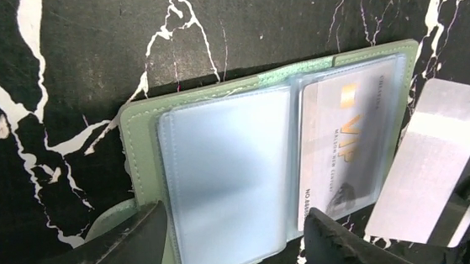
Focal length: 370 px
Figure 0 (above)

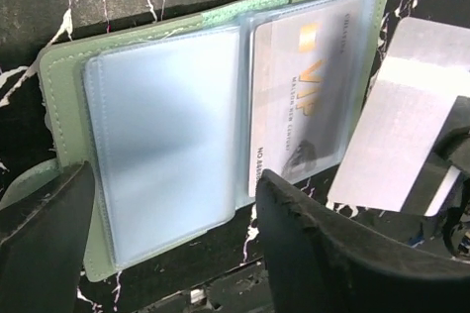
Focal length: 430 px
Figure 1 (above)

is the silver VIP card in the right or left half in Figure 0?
right
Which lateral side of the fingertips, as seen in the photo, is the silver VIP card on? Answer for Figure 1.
right
